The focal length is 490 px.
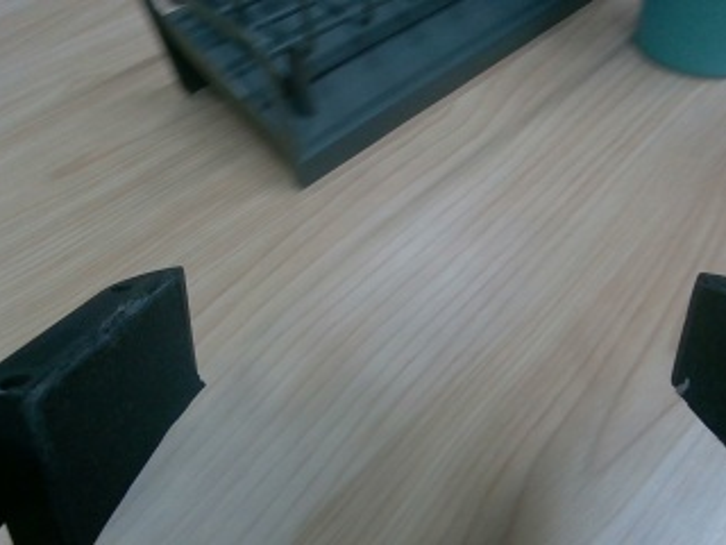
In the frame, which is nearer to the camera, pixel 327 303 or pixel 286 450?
pixel 286 450

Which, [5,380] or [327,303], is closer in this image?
[5,380]

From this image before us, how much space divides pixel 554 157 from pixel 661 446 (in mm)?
117

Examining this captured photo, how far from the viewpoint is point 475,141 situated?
20.8 cm

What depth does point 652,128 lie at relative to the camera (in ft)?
0.672

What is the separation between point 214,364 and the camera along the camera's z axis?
0.156 m

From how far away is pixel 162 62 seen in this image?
0.261 metres

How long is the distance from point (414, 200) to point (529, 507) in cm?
11.2

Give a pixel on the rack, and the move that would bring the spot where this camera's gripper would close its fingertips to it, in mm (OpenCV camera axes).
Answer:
(361, 69), offset (-16, -94, 98)

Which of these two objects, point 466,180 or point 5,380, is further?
point 466,180

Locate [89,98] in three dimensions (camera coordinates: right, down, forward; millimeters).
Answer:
(-133, -85, 246)

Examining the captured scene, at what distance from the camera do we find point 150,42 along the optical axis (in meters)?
0.274

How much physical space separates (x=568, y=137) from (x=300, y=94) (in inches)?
4.44

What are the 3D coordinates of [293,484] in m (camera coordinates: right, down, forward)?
(-0.018, 0.057, 0.133)

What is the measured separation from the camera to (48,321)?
169mm

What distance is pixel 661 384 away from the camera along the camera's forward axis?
0.140m

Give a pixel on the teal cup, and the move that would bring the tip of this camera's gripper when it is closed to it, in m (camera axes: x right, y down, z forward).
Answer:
(715, 35), offset (0.138, -0.111, 0.092)

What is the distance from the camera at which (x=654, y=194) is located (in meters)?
0.183

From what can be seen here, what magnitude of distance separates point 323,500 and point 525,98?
0.617ft
